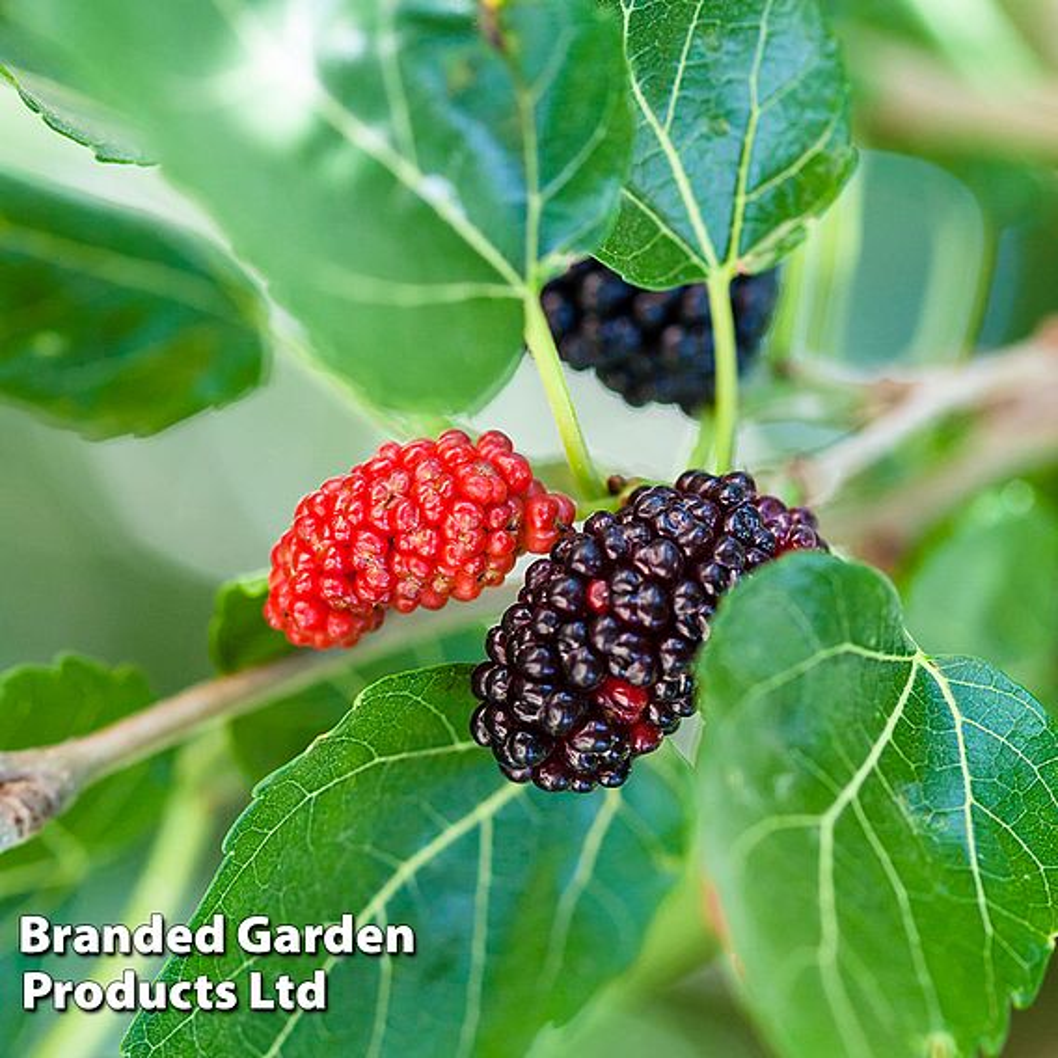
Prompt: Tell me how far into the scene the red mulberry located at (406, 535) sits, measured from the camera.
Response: 13.8 cm

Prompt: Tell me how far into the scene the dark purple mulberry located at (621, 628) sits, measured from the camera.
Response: 13.3 cm

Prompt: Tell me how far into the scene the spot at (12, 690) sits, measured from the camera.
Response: 15.9 cm

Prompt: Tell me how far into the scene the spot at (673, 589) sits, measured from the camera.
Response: 13.3 cm

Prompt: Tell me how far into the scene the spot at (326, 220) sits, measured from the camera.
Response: 12.0 cm

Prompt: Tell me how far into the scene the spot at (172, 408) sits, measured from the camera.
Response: 18.7 cm

